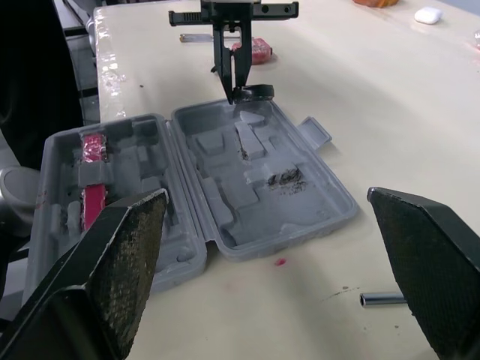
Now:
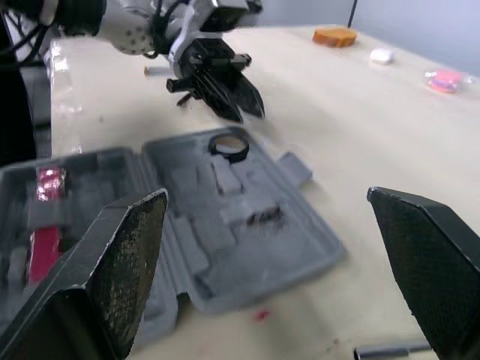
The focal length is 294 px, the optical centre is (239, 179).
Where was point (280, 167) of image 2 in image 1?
[301, 132]
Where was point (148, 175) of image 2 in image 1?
[178, 139]
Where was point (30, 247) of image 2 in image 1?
[82, 201]
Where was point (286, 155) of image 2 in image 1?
[306, 121]
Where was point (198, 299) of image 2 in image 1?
[224, 247]
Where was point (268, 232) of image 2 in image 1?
[287, 191]
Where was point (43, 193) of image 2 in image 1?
[88, 156]
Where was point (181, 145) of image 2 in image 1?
[208, 111]
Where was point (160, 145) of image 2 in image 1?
[188, 112]
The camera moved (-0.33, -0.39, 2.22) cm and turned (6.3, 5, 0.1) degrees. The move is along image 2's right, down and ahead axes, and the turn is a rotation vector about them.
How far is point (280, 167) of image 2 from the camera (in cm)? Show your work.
Same point in image 1: (301, 132)
Lens distortion: small
Without the rotation = (301, 132) rotated by (-6.3, -5, -0.1) degrees = (274, 165)
Parallax in x = 274 - 280 = -6 px, too small to triangulate
Depth ≈ 29.7 cm
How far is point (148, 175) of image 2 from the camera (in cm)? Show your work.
Same point in image 1: (178, 139)
Lens distortion: small
Without the rotation = (178, 139) rotated by (-6.3, -5, -0.1) degrees = (151, 171)
Parallax in y = 171 - 175 = -4 px, too small to triangulate
Depth ≈ 28.1 cm
